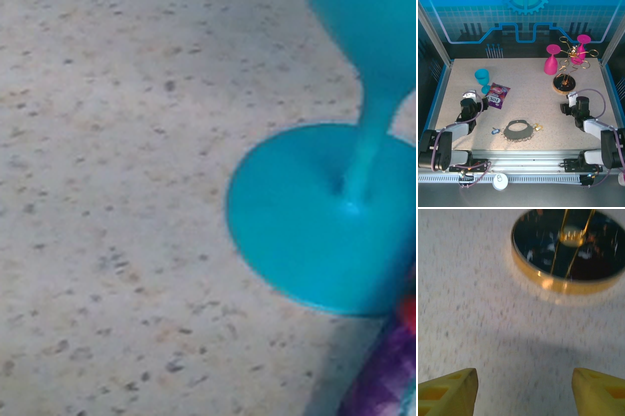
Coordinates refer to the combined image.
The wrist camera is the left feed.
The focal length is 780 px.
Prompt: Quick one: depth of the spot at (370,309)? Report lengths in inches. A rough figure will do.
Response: 8 in.

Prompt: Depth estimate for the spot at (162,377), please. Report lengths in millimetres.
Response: 202 mm.

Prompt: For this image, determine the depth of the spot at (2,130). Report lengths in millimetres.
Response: 258 mm.

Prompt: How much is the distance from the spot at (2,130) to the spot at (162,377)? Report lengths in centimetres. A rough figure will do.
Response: 11 cm.

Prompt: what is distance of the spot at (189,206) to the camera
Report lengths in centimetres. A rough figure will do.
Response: 24 cm.

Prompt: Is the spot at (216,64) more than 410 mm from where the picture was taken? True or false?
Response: False.

